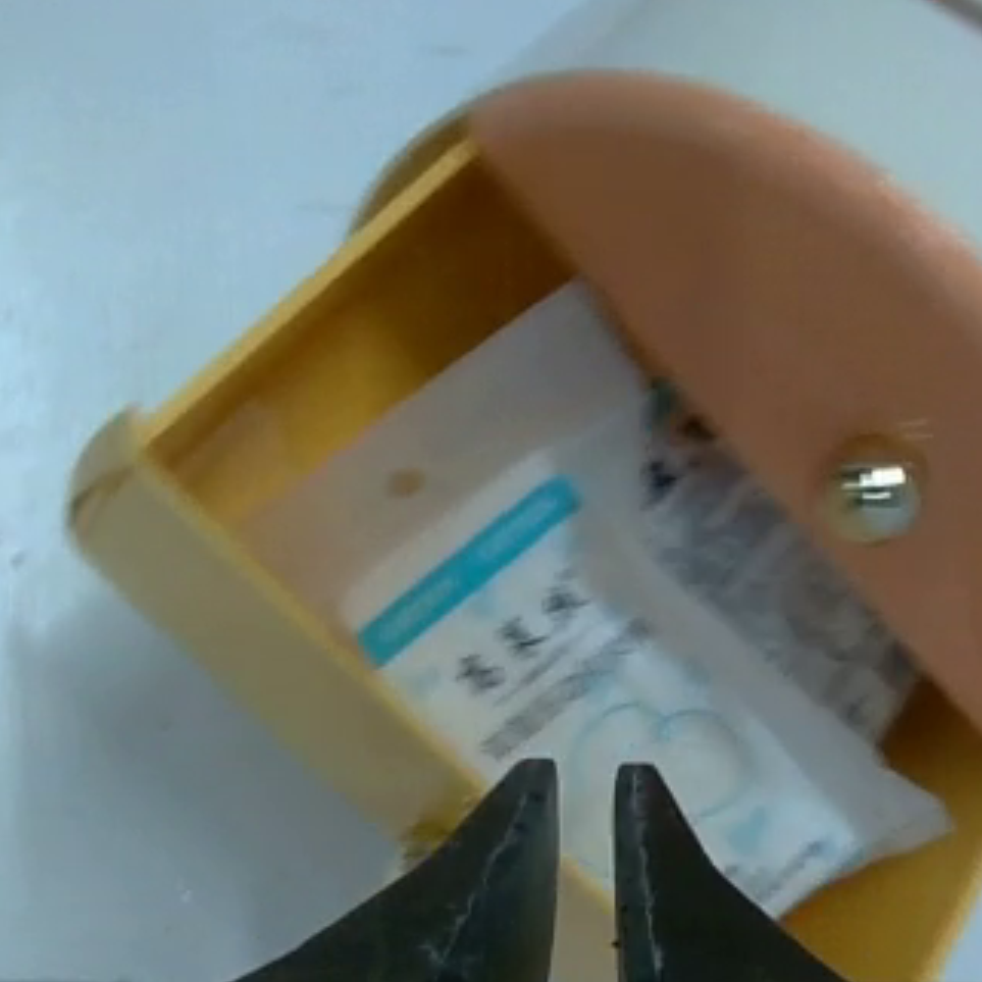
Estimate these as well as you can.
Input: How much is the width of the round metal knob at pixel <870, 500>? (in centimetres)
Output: It measures about 2.0 centimetres.
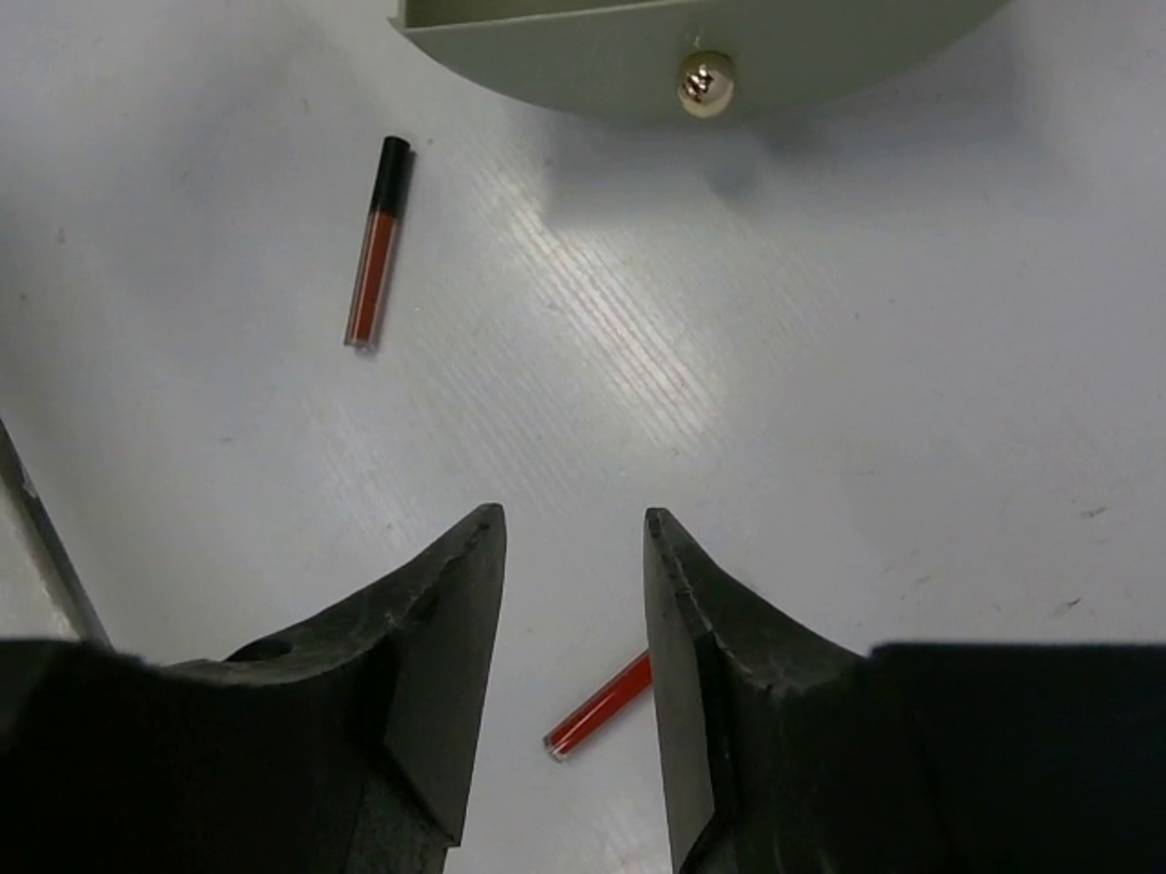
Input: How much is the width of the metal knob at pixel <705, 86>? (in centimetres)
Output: It measures about 2.0 centimetres.
